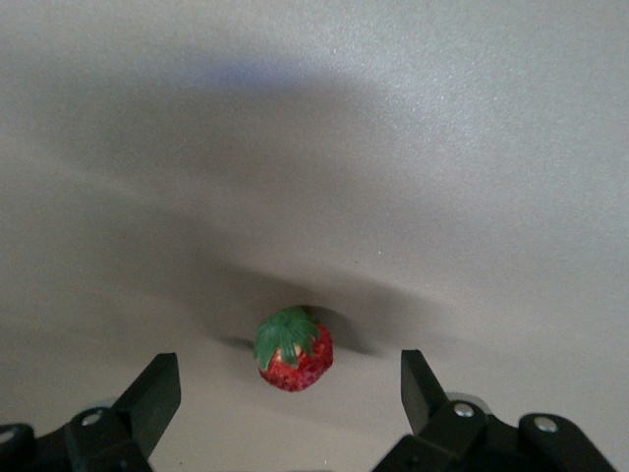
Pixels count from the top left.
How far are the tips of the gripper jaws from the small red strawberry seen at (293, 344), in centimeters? roughly 2.8 cm
